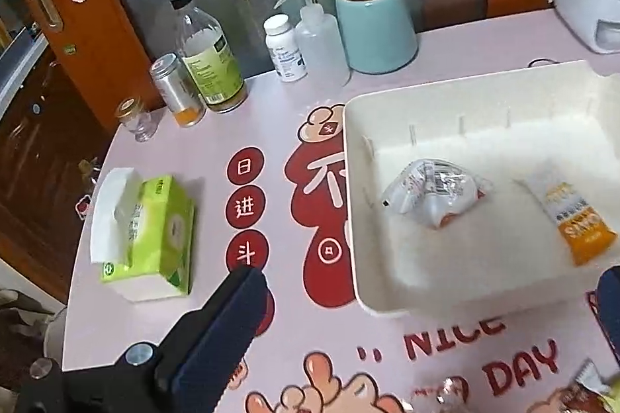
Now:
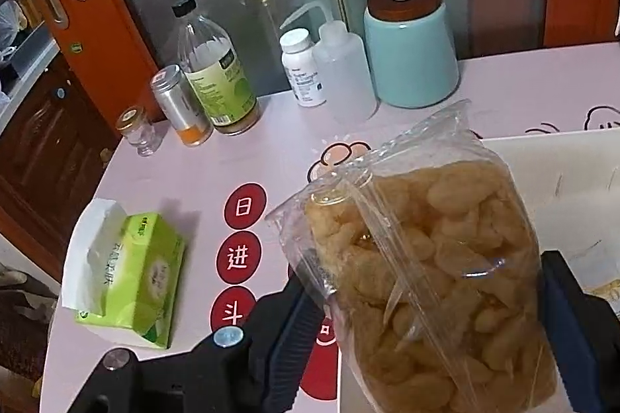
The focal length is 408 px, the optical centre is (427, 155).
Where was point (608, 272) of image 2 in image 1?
[556, 178]
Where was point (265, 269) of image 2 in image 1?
[271, 212]
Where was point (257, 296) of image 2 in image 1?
[266, 235]
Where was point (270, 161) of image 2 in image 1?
[262, 129]
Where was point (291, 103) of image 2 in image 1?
[274, 81]
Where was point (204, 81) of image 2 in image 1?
[200, 63]
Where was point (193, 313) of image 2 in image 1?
[209, 259]
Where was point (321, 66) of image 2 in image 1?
[302, 43]
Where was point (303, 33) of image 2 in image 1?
[283, 18]
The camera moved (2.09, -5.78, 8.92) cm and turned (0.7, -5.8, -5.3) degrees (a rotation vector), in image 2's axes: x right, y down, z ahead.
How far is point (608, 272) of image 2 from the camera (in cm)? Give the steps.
In image 1: (556, 178)
Lens distortion: too large to triangulate
Estimated depth ≈ 32.5 cm
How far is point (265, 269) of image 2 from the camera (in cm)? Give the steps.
In image 1: (271, 212)
Lens distortion: too large to triangulate
Estimated depth ≈ 37.8 cm
